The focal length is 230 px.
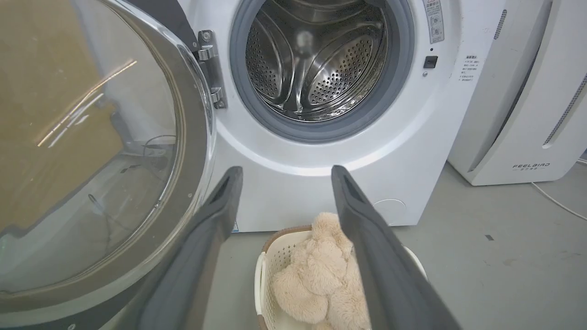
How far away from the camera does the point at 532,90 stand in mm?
568

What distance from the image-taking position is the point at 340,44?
0.663 m

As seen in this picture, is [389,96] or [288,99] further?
[288,99]

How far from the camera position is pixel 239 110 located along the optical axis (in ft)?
1.521

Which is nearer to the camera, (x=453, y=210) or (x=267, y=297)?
(x=267, y=297)

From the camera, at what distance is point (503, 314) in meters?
0.460

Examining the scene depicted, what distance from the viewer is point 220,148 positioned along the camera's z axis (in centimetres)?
49.0

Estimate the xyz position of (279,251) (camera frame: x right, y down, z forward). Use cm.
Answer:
(-2.2, 20.5, 49.2)

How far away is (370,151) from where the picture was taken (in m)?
0.515

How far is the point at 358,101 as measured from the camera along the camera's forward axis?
0.493 m

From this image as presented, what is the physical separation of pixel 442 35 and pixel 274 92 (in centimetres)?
52.0

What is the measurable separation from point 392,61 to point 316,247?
0.398 meters

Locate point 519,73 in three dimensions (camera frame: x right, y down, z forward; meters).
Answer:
(0.649, -0.242, 0.585)

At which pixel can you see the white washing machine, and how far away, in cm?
(321,183), 54.8 cm

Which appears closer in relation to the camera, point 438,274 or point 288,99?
point 438,274

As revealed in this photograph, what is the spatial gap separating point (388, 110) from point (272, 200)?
34.9cm

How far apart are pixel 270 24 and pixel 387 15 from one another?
0.385 metres

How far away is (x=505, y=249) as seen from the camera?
0.594 meters
